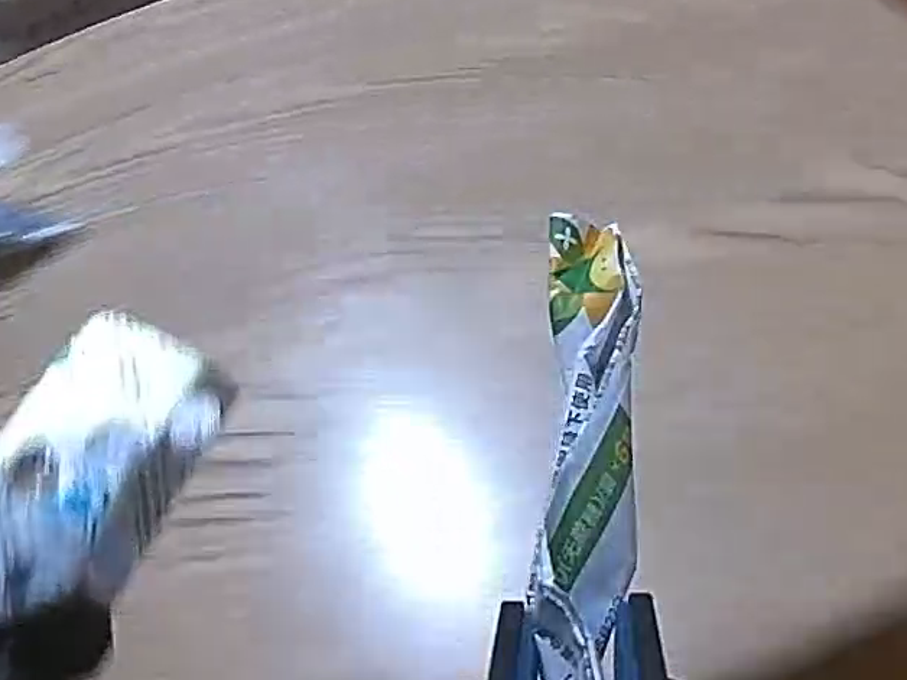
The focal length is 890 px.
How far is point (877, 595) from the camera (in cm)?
20.6
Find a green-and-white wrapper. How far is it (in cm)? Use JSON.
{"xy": [584, 559], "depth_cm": 12.2}
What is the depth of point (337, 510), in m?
0.234
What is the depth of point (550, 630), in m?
0.114
